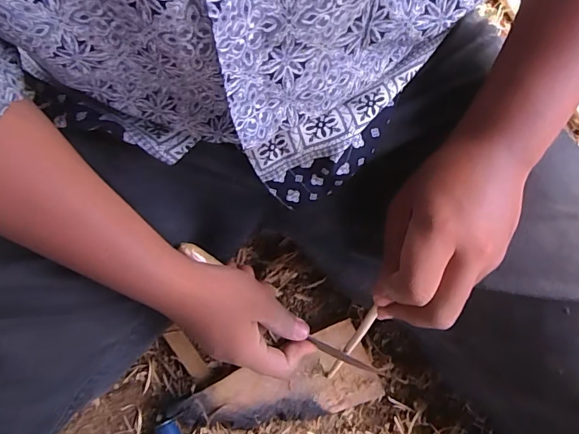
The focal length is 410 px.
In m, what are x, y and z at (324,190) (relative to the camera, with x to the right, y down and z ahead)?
(0.027, -0.021, 0.331)

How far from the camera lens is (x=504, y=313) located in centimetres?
33.4

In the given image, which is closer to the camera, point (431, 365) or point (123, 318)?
point (123, 318)

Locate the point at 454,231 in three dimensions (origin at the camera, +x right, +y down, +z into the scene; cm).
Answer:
(9.9, 0.9, 25.4)

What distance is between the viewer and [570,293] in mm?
307

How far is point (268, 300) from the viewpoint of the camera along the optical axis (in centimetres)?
34.7

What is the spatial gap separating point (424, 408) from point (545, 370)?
0.150m

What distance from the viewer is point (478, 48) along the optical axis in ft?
1.142

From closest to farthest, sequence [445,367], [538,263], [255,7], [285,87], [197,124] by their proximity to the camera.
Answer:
[255,7] → [285,87] → [197,124] → [538,263] → [445,367]

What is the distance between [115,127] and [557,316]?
34.8 cm

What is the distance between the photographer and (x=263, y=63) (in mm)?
233

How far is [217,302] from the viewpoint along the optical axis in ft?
1.061

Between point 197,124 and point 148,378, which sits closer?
point 197,124

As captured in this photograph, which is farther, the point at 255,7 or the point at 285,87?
the point at 285,87

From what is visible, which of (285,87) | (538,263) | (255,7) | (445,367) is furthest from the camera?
(445,367)

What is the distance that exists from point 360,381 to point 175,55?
35.6 centimetres

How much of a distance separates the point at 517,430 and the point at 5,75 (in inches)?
18.89

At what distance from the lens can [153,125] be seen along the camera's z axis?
29.9 cm

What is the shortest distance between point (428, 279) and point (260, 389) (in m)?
0.243

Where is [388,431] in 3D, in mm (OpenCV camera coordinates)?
(102, 221, 432)

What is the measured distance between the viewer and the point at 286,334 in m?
0.357

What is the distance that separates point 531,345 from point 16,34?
1.298ft

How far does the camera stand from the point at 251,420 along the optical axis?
41.1 cm
